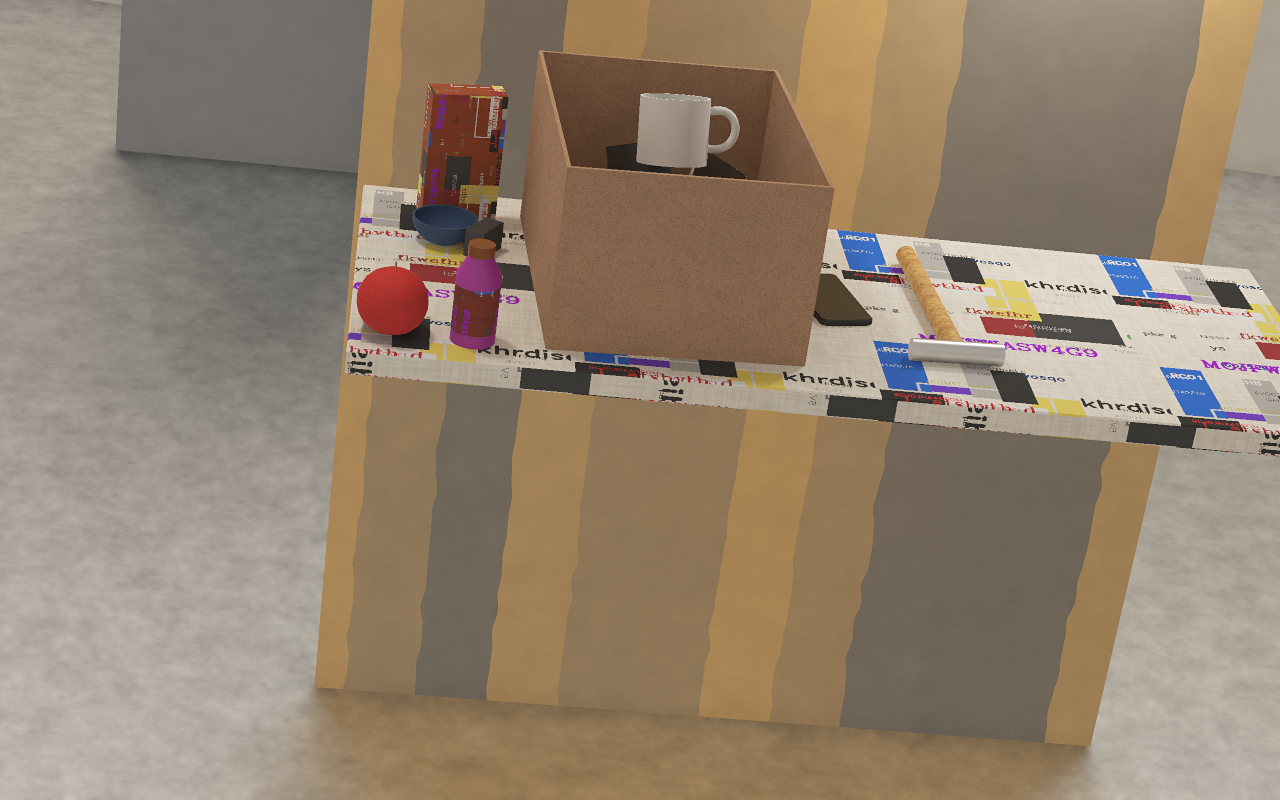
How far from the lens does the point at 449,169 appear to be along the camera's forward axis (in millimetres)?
3271

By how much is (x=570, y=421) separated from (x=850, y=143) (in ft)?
1.859

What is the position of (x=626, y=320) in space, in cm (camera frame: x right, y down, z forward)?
(-1.5, -9.0, 300.7)

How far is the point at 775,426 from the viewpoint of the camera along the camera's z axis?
150.82 inches

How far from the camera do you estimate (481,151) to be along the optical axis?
3.270m

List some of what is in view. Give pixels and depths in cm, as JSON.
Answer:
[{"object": "box", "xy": [463, 147], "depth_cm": 326.2}, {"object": "mug", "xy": [679, 130], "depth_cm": 313.9}]

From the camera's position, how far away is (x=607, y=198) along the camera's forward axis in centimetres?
294.0

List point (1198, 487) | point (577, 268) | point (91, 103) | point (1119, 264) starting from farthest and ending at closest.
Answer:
point (91, 103) → point (1198, 487) → point (1119, 264) → point (577, 268)

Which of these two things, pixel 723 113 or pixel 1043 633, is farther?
pixel 1043 633

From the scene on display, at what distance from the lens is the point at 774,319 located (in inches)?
119.19

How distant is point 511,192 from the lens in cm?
365.3

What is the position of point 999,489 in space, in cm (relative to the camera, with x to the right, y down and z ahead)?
(52.5, 13.1, 389.6)

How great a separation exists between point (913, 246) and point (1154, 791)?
41.43 inches

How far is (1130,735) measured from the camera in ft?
13.594

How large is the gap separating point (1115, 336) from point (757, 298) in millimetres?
510

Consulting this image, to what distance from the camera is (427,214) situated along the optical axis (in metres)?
3.279

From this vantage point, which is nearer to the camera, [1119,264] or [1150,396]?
[1150,396]

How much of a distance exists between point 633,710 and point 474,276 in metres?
1.243
